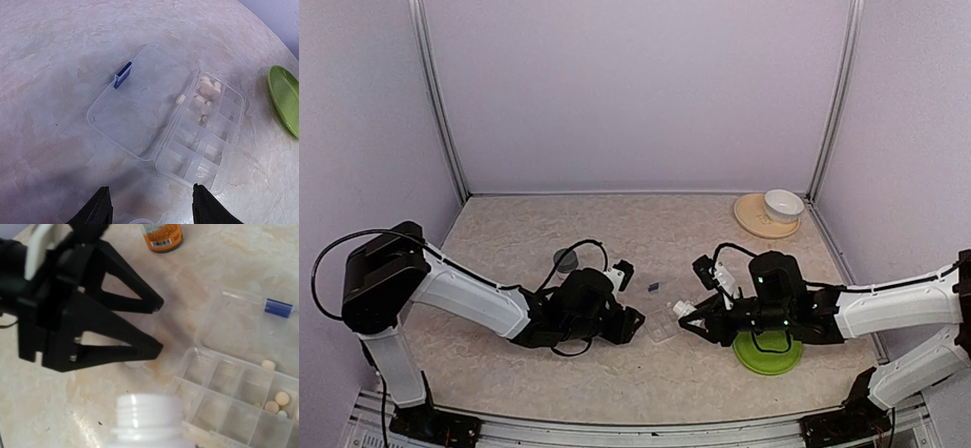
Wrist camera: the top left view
### Depth estimate for the green plate at pixel (285, 103), please. Use millimetres. A rough figure will do.
About 216 mm.

### Tell me if the tool tip is pointed at the pill organiser at pixel (180, 161) with no more than 20 mm of miss. Return a boolean.
False

### Give me the side offset to the blue latch at pixel (122, 74), measured from the fingertips. Use millimetres. A rough figure will do.
Left 28 mm.

### What left/right and up/down correction puts the green plate at pixel (285, 103) dead ahead of the jaws in millimetres? A rough figure will do.
Right 230 mm; up 7 mm.

### Along the gripper's pointing direction, would the blue latch at pixel (122, 74) lie beyond a 170 mm advance? Return a boolean.
False

### Estimate the distance from the camera to the pill organiser at pixel (180, 161). Use millimetres. A rough figure will do.
About 147 mm.

